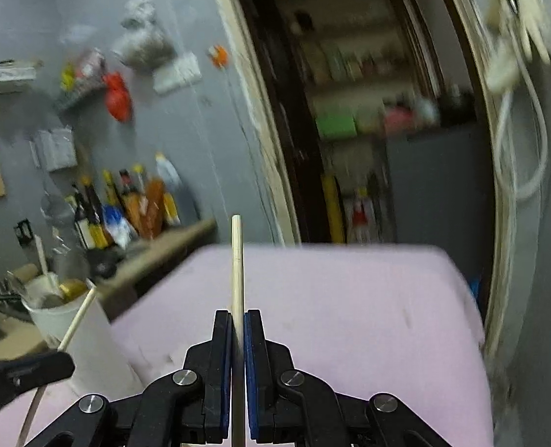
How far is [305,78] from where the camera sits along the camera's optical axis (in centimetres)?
196.1

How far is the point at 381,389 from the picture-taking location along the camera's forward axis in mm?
218

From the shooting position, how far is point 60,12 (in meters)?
0.88

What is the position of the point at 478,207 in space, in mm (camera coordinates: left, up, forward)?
(-869, 80, 1063)

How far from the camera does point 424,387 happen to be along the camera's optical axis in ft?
0.67

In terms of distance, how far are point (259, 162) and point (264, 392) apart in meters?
0.86

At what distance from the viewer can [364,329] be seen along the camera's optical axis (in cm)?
30.3

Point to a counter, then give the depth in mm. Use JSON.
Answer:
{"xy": [158, 257], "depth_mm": 718}

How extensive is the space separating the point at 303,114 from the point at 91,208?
1.29 meters

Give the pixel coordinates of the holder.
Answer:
(80, 335)

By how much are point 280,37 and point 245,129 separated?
1084 millimetres

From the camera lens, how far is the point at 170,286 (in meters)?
0.51

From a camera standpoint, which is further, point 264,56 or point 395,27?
point 395,27

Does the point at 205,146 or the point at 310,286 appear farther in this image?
the point at 205,146

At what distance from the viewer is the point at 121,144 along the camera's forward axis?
3.315 feet

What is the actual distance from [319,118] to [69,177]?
5.054 feet

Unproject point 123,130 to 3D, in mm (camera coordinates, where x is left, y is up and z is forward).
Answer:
(557, 359, 988)

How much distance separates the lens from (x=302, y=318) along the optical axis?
34.9 centimetres

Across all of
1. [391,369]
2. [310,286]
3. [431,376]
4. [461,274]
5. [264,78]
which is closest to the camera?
[431,376]
